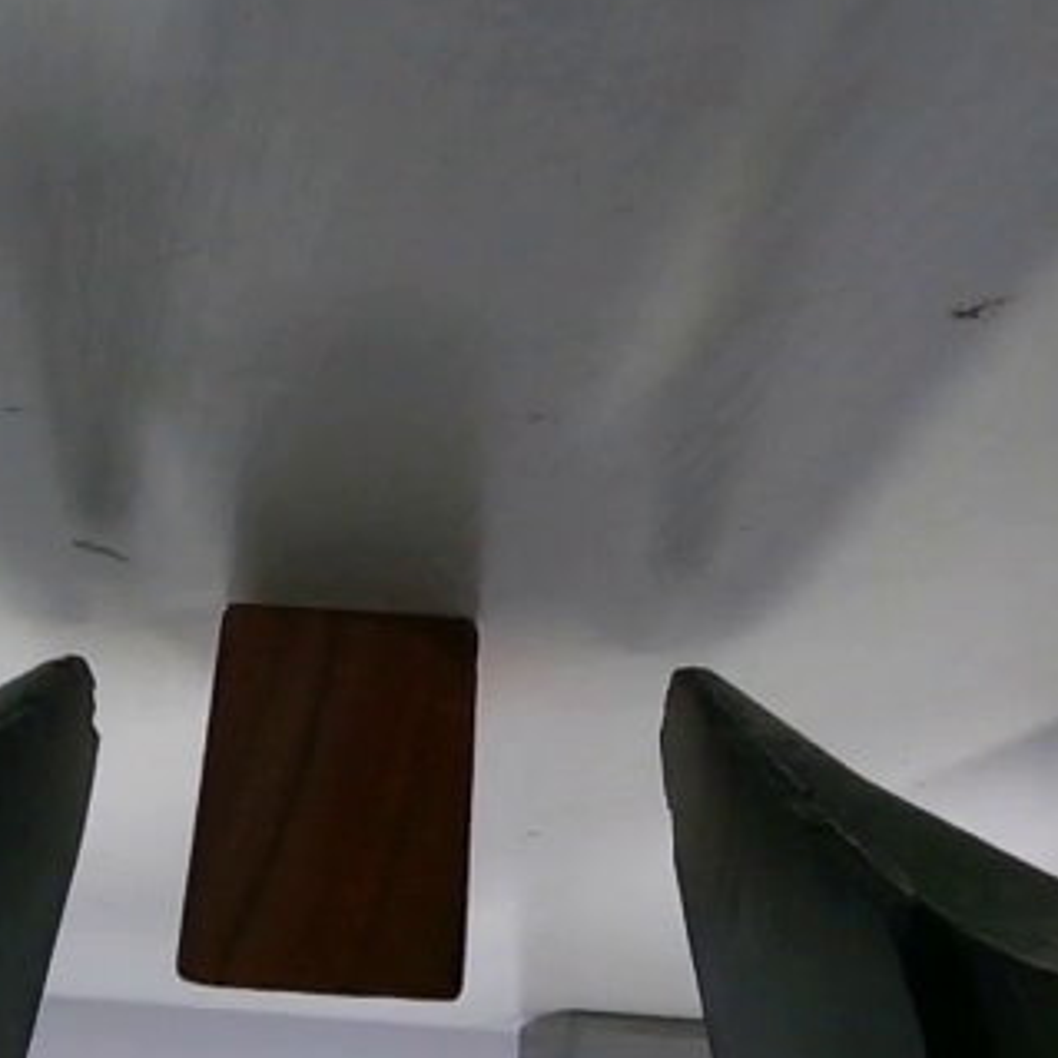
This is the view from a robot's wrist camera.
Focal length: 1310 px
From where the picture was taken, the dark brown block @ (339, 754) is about 0.14 meters away.
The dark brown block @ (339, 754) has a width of 0.03 meters.
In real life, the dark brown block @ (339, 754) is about 0.04 meters long.
